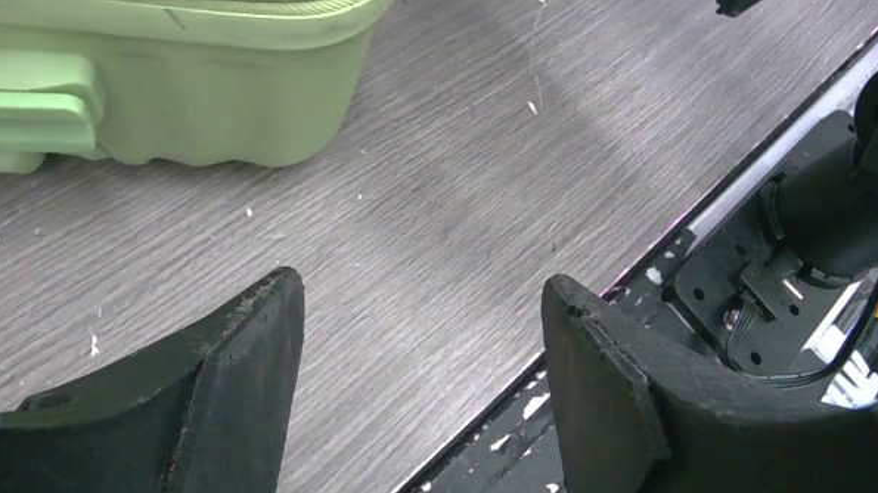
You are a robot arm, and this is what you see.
Query: A person stands in front of the camera, facing it. Which of their hands, right or left, is nearer to the luggage near <117, 8>? Format: JSON
Result: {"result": "right"}
Query: With the camera's leftward direction counted as positive, is the sideways correction the gripper needs to line up with the luggage near <117, 8> positive or negative? Format: JSON
Result: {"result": "positive"}
